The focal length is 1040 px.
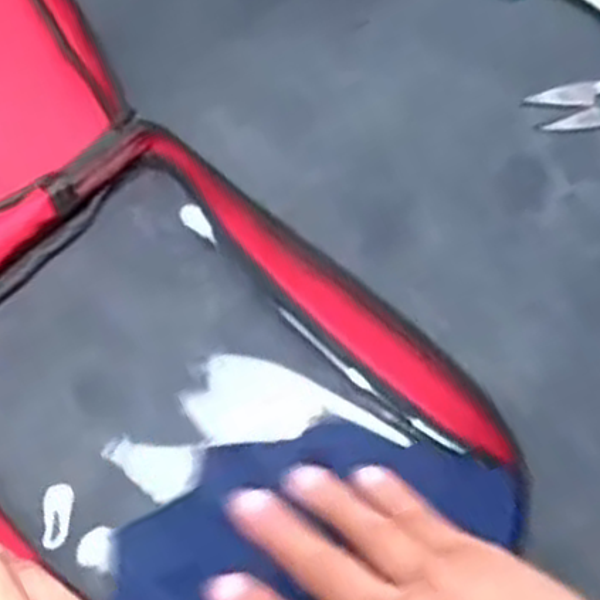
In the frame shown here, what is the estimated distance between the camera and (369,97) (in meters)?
0.49

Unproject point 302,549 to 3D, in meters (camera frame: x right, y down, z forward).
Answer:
(0.001, 0.096, 0.397)

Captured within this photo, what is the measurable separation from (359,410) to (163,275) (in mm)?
101

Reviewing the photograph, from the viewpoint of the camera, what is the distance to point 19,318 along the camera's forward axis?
1.420 ft

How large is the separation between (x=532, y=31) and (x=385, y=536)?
0.26 metres

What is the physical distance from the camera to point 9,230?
42.0 centimetres

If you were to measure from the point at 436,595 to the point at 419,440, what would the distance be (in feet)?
0.29

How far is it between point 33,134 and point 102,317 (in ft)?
0.31

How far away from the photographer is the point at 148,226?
450 mm

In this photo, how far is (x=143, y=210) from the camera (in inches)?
17.78

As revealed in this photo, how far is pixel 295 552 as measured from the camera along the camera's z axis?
1.305 ft

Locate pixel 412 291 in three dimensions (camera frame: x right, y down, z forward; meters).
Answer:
(0.047, -0.003, 0.457)

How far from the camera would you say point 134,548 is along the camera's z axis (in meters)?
0.40

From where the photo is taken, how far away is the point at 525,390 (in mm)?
453

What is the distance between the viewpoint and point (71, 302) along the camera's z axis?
0.44 meters

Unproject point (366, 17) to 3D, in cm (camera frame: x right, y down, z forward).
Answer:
(3.1, -13.5, 50.6)

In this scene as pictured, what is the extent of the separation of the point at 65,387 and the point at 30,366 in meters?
0.02
